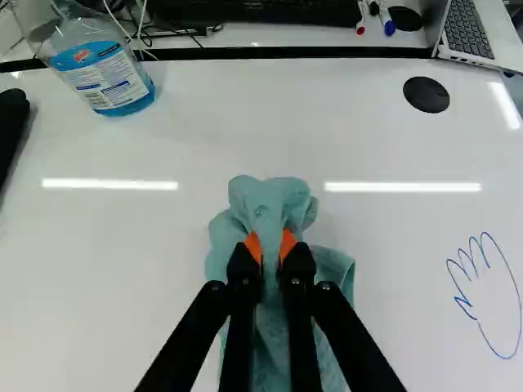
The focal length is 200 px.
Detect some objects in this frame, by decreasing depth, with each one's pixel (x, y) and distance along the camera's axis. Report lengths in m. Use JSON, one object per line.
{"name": "black object", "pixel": [374, 12], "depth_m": 0.420}
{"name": "black object", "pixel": [405, 19], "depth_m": 0.418}
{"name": "black keyboard", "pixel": [465, 32], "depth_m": 0.396}
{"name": "blue marker", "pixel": [390, 28], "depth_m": 0.395}
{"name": "red marker", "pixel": [360, 26], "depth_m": 0.393}
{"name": "black object", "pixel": [425, 94], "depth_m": 0.365}
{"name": "blue liquid spray bottle", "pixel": [86, 50], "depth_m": 0.245}

